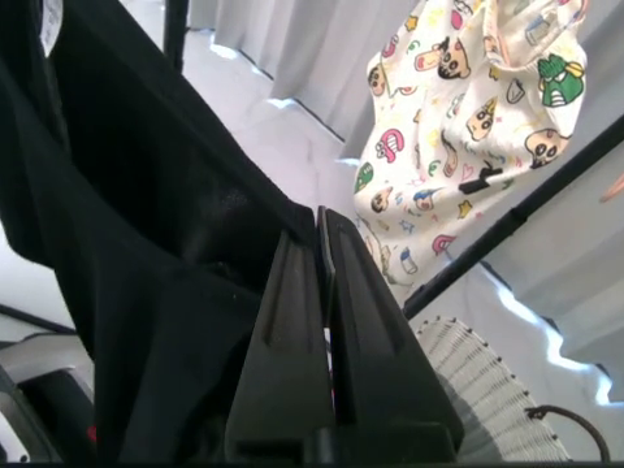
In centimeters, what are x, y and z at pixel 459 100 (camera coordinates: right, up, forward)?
(17.2, 15.7, 51.4)

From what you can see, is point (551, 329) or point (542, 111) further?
point (551, 329)

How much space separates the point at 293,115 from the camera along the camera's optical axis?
169.1 centimetres

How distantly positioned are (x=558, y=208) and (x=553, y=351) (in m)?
0.483

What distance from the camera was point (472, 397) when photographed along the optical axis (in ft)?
2.820

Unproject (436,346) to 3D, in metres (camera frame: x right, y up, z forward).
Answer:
(0.246, -0.225, 0.870)

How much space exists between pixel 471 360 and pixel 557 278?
715mm

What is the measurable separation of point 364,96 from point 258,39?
1.818ft

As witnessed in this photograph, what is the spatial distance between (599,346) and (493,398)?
75.5cm

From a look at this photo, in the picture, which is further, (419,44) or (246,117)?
(246,117)

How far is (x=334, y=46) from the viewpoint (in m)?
1.503

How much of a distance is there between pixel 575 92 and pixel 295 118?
1.383 meters

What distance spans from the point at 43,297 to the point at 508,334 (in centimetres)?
135.9

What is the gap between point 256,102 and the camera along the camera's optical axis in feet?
5.499

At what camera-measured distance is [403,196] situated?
0.554m

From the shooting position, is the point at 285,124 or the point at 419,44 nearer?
the point at 419,44

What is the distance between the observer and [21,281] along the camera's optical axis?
0.992 metres

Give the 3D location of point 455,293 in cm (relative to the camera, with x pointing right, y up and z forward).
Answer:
(46.7, -19.4, 143.2)

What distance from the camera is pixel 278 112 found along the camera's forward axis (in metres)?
1.679

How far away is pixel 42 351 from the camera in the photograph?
0.713 meters

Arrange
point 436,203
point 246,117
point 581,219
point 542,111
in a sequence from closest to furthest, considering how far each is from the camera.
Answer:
point 542,111, point 436,203, point 581,219, point 246,117

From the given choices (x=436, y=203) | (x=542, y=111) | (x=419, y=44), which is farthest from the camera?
(x=419, y=44)

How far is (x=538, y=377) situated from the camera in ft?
4.425
